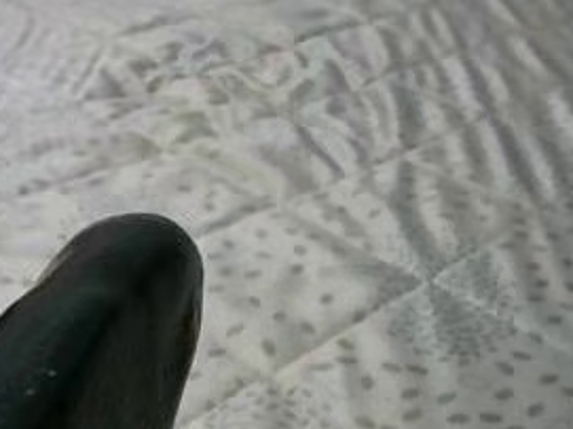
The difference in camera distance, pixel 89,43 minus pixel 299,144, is 14.9 cm.
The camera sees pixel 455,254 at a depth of 42.5 cm.
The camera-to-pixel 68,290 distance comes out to 8.1 cm.
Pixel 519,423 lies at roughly 32.0 cm from the camera.
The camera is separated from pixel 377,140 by 54.3 cm.
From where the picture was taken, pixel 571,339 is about 36.4 cm away.
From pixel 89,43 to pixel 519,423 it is 48.4 cm.
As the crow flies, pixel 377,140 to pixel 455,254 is 13.8 cm.
